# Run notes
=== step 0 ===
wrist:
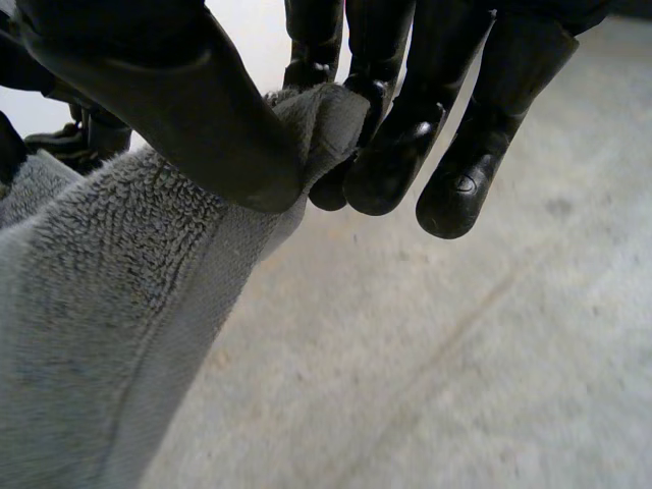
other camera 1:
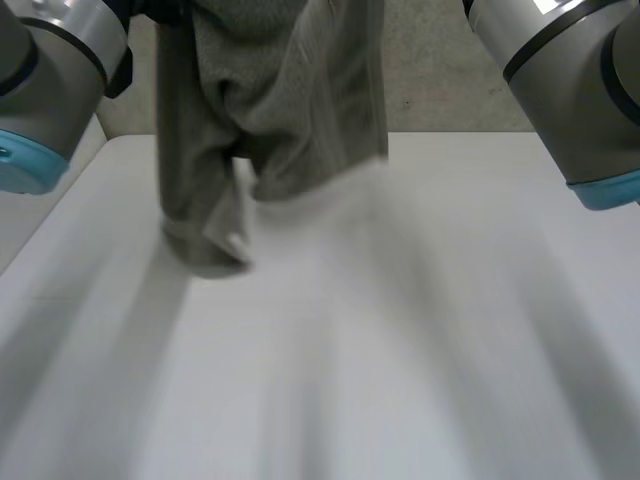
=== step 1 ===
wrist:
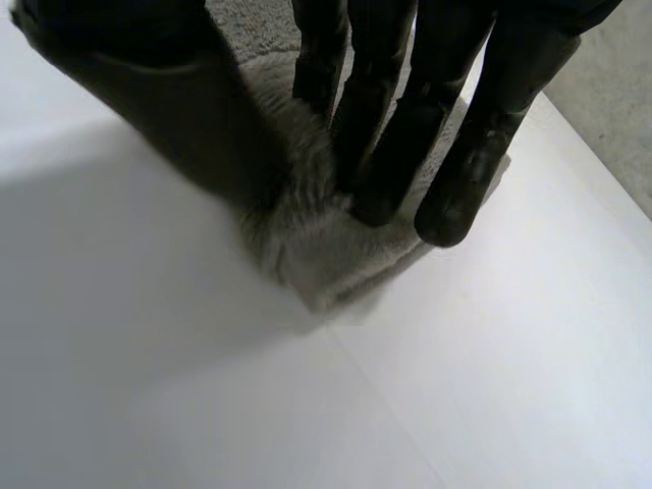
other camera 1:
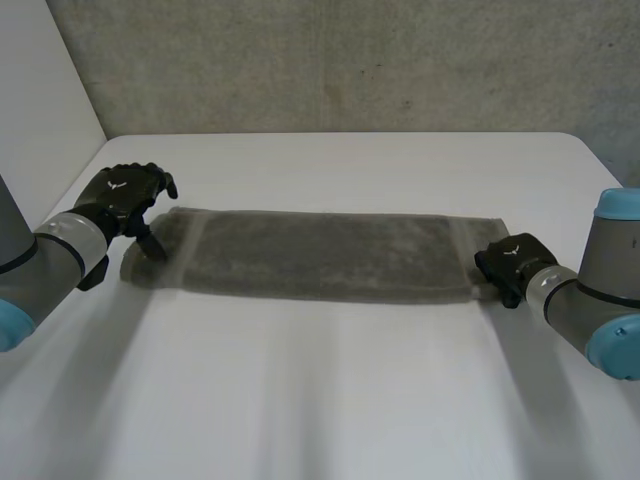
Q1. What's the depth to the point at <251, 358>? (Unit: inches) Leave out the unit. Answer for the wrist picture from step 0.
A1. 26.5

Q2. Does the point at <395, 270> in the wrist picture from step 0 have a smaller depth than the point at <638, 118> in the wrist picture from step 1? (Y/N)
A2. N

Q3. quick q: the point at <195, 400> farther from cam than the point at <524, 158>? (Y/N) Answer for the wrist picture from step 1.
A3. N

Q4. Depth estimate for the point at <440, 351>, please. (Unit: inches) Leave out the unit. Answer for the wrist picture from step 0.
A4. 24.4

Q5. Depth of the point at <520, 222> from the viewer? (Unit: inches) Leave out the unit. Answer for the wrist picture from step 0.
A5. 29.1

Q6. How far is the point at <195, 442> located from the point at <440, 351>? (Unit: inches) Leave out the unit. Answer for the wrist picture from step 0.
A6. 15.7

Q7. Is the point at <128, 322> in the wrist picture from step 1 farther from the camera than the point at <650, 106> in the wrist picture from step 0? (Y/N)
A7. N

